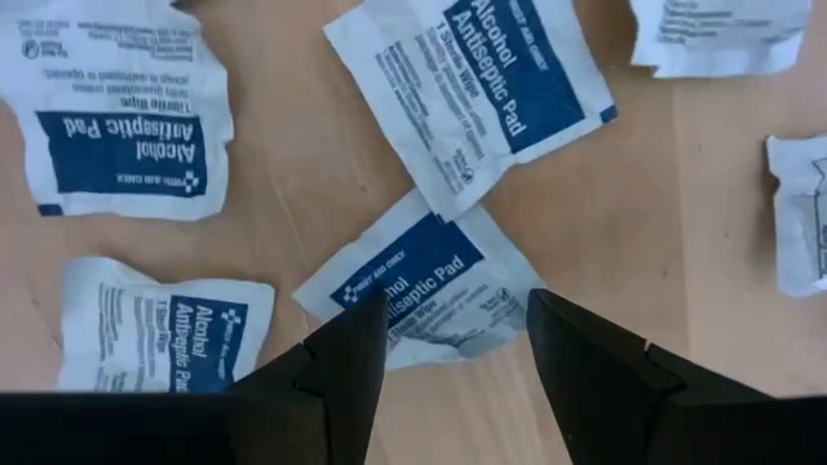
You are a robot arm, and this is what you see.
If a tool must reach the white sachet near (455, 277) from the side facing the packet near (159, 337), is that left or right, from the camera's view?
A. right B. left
B
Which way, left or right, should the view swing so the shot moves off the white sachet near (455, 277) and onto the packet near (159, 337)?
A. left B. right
A
